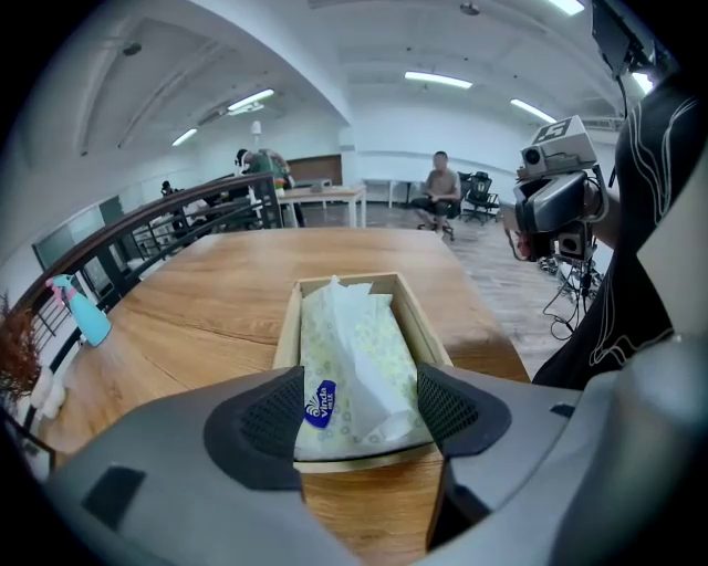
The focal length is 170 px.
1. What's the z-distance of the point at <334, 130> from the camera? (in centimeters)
About 355.0 centimeters
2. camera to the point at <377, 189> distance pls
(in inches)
About 173.4 inches
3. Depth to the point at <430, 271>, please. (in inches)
About 13.9 inches
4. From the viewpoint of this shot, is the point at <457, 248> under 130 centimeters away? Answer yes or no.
No
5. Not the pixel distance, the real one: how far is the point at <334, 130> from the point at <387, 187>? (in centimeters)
About 215.7 centimeters
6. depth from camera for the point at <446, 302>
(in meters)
About 0.274 meters
